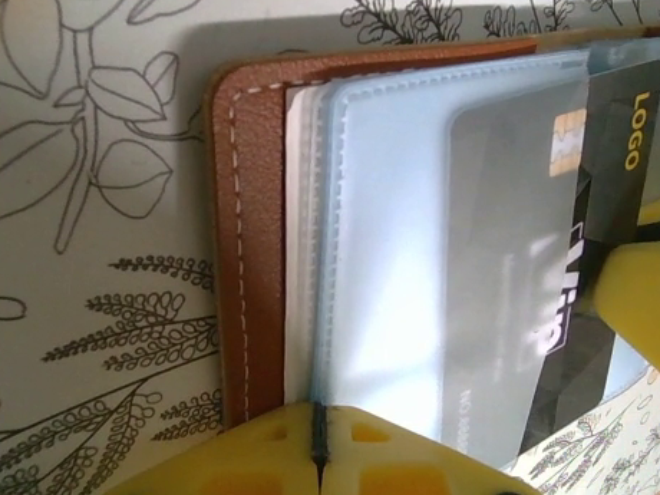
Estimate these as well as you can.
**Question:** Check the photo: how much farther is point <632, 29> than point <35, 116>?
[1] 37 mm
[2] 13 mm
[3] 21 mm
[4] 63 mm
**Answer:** 4

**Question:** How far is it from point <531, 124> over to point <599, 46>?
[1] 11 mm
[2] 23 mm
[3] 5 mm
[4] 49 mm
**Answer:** 2

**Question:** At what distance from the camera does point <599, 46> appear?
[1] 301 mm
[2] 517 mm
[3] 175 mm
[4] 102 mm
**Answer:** 4

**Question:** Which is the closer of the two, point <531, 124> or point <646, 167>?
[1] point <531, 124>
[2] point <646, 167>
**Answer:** 1

